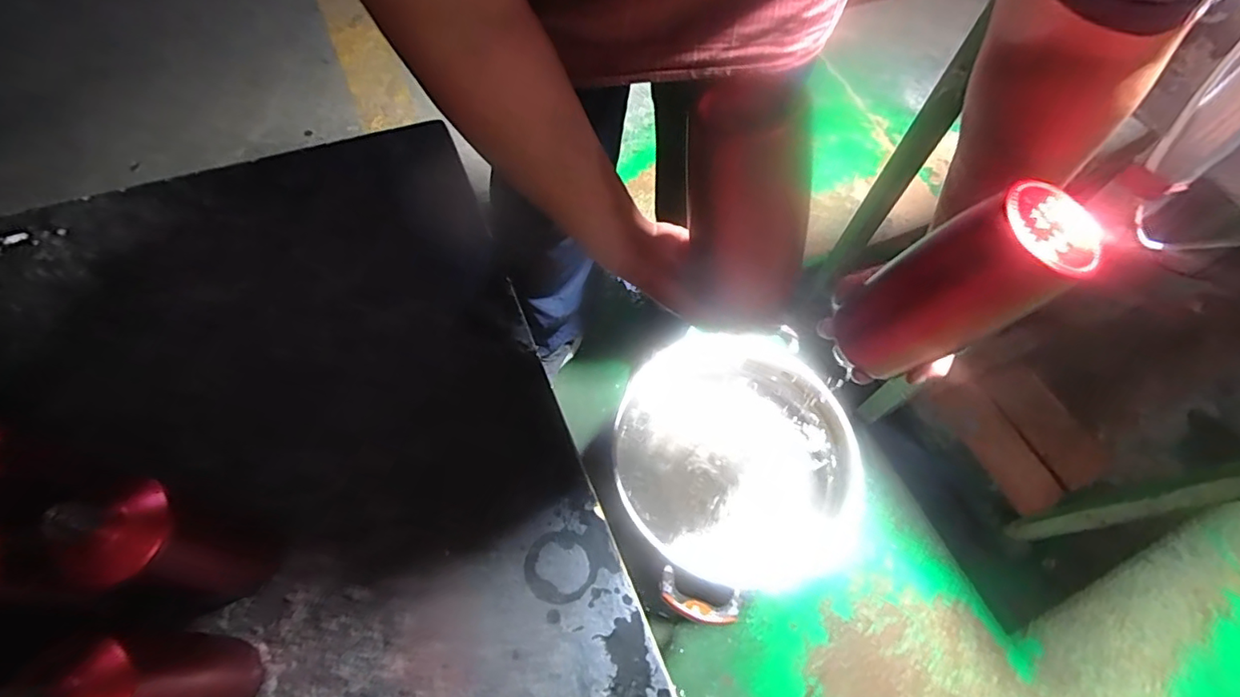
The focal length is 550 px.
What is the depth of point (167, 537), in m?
0.411
